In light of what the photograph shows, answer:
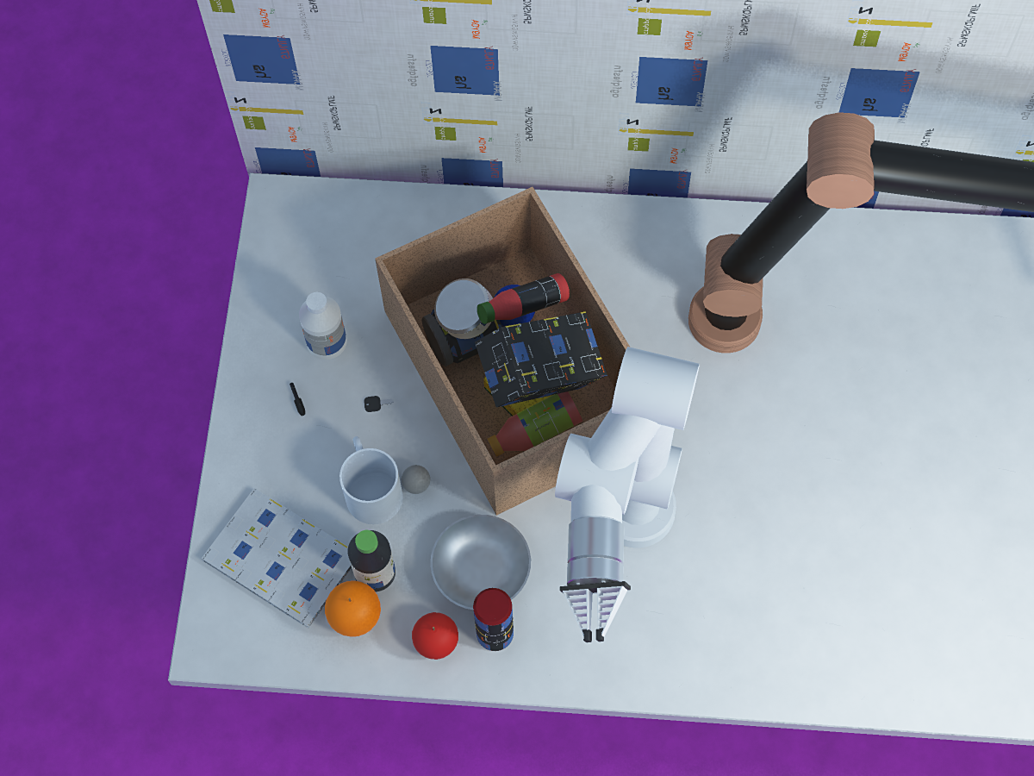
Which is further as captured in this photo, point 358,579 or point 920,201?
point 920,201

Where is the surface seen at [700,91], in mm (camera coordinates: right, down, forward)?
(268, -431, 2513)

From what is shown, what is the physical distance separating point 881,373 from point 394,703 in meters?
1.084

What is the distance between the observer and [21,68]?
3.682 m

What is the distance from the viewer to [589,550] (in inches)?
86.25

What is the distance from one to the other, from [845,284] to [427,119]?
2.282 feet

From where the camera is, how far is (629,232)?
2727 millimetres

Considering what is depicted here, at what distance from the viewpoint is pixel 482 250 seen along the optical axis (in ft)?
8.676

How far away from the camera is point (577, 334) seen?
2464 mm

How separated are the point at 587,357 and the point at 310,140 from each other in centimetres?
60.2

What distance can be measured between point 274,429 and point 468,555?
35.7 cm

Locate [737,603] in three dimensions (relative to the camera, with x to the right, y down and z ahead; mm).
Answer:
(315, 309, 2472)

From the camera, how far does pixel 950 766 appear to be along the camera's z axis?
3.040 metres

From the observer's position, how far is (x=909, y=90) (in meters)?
2.473

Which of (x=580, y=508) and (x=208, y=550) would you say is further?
(x=208, y=550)

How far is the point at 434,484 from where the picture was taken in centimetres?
255.5

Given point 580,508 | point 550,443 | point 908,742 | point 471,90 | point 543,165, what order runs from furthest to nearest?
1. point 908,742
2. point 543,165
3. point 471,90
4. point 550,443
5. point 580,508
